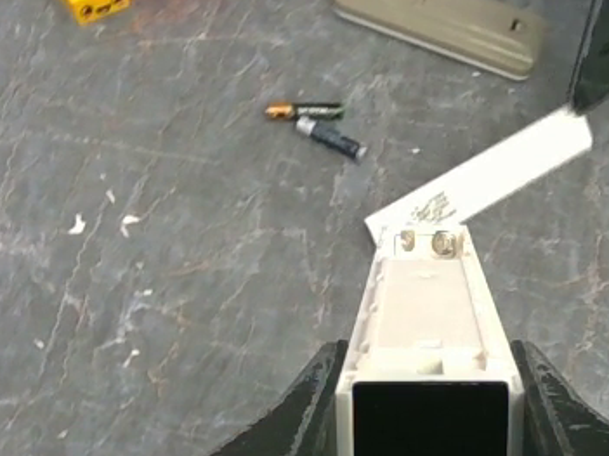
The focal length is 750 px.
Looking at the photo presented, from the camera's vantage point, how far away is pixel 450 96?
453mm

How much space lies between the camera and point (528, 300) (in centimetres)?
39.0

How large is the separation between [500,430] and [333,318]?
0.905 feet

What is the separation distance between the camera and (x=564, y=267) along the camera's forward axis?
0.40 m

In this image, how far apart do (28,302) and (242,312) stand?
0.328ft

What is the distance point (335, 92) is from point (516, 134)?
0.11m

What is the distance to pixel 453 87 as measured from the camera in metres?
0.46

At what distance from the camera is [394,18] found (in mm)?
460

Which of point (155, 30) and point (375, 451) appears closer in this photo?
point (375, 451)

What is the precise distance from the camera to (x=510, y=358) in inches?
4.60

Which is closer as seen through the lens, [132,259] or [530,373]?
[530,373]

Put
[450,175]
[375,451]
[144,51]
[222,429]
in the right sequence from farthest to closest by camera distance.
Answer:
[144,51] → [450,175] → [222,429] → [375,451]

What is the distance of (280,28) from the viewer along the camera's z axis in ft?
1.55

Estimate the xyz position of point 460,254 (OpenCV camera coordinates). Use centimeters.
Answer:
(3.6, 0.6, 17.1)

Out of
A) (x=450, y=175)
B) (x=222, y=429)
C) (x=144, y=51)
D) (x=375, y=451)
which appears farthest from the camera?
(x=144, y=51)

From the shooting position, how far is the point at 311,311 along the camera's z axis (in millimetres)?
386

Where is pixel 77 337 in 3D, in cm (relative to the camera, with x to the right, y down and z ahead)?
(-10.5, 5.2, 37.8)

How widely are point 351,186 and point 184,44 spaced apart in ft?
0.44

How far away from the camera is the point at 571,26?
0.48m

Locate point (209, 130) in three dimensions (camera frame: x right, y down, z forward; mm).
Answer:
(-50, -53, 436)

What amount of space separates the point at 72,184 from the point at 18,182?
0.03 metres

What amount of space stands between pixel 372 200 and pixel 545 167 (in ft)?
0.35

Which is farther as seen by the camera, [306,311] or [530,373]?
[306,311]
